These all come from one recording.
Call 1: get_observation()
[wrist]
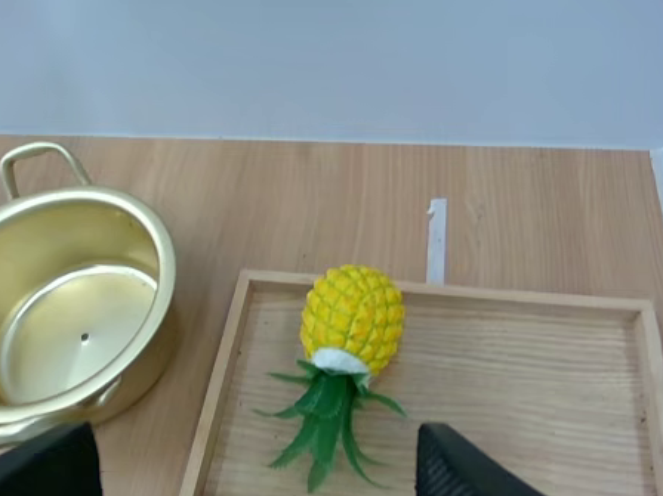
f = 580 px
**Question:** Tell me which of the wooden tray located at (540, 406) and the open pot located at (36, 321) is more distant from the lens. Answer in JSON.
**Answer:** {"estimate": "open pot"}

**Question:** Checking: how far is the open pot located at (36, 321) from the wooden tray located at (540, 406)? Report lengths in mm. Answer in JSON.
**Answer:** {"estimate_mm": 337}

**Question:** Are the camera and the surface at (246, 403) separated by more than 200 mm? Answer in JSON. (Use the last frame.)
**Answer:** {"estimate": true}

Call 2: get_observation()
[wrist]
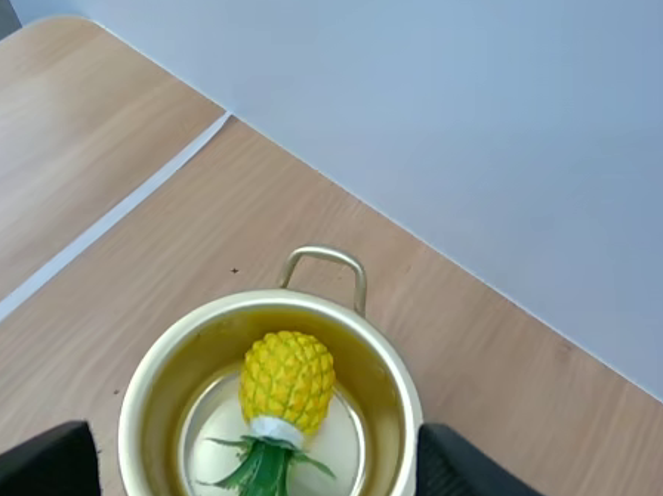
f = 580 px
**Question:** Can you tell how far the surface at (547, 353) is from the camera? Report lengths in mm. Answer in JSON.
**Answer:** {"estimate_mm": 402}

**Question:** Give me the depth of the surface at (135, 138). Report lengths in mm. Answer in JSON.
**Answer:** {"estimate_mm": 469}

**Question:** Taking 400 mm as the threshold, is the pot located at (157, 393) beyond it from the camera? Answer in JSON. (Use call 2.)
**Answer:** {"estimate": false}

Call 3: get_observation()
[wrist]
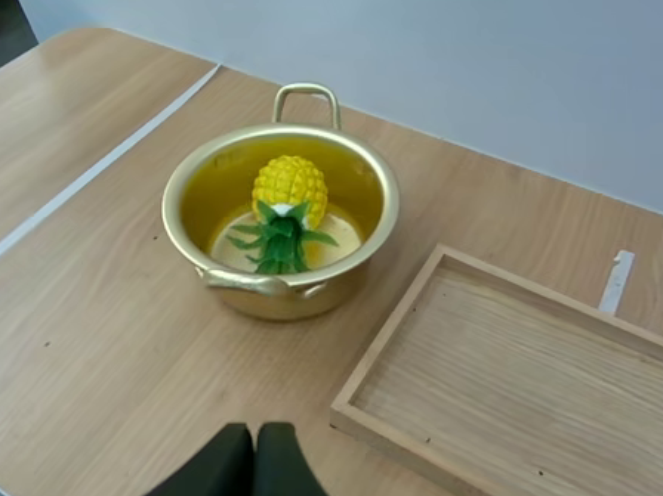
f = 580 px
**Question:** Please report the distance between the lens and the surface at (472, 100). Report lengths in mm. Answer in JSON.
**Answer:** {"estimate_mm": 520}

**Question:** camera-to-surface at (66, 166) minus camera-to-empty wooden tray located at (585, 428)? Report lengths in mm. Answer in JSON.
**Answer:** {"estimate_mm": 184}

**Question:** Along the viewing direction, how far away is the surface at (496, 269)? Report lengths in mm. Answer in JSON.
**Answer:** {"estimate_mm": 423}

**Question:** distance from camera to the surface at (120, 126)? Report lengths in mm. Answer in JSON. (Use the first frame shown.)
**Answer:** {"estimate_mm": 506}

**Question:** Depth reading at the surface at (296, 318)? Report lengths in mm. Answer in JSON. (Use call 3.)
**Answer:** {"estimate_mm": 413}

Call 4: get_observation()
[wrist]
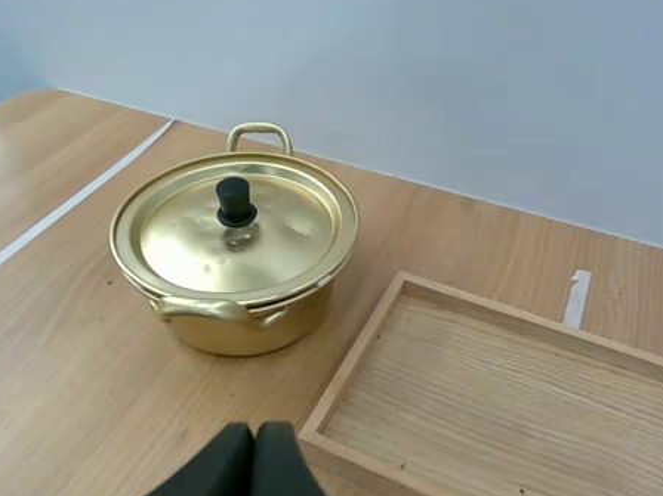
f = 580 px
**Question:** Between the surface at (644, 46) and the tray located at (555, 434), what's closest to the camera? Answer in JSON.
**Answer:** {"estimate": "tray located at (555, 434)"}

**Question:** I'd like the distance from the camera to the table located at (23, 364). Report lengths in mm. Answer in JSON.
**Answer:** {"estimate_mm": 395}

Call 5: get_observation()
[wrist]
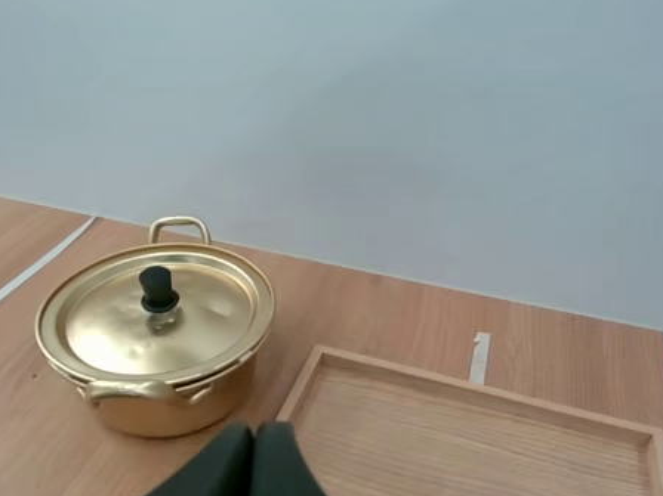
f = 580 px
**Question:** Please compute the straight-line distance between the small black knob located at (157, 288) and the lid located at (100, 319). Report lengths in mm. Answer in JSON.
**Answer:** {"estimate_mm": 43}

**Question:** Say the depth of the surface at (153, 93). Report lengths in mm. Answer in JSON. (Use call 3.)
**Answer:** {"estimate_mm": 617}

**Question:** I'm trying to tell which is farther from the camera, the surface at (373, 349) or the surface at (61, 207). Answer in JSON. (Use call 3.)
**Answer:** {"estimate": "surface at (61, 207)"}

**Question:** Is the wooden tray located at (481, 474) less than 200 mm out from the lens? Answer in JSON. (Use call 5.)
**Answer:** {"estimate": false}

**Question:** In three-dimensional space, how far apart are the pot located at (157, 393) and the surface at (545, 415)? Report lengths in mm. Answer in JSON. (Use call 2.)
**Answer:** {"estimate_mm": 252}

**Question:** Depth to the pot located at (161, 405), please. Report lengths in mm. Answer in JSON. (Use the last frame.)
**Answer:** {"estimate_mm": 356}

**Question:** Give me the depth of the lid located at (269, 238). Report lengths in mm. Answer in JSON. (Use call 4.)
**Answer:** {"estimate_mm": 387}

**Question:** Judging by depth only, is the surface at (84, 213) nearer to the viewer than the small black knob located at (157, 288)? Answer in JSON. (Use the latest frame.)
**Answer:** {"estimate": false}

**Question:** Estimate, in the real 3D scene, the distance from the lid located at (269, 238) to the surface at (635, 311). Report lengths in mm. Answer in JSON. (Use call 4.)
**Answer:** {"estimate_mm": 284}

